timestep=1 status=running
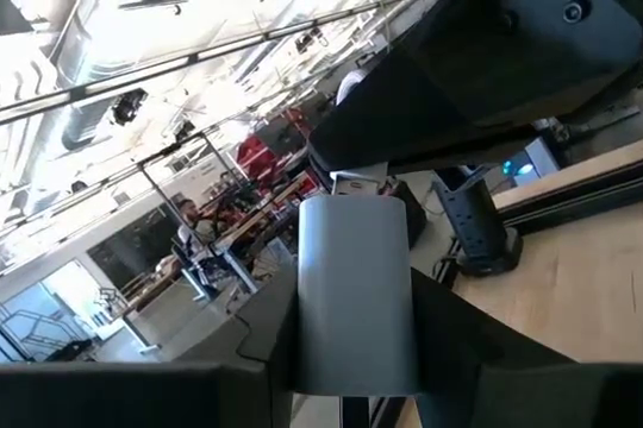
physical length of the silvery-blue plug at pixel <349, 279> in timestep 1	4.3 cm
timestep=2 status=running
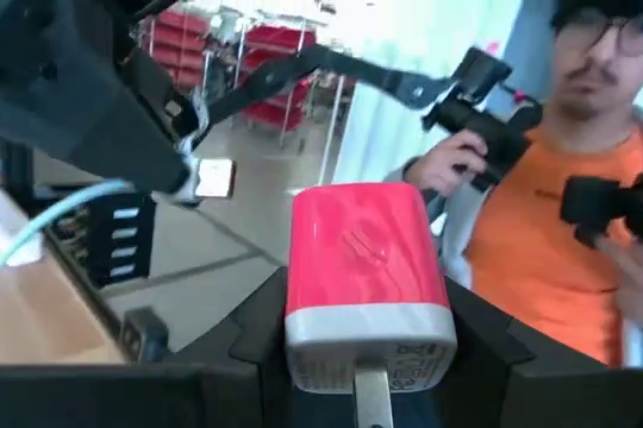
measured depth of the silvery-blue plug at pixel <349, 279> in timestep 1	8.4 cm
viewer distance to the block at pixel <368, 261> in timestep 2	7.7 cm
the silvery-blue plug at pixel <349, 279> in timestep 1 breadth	2.5 cm
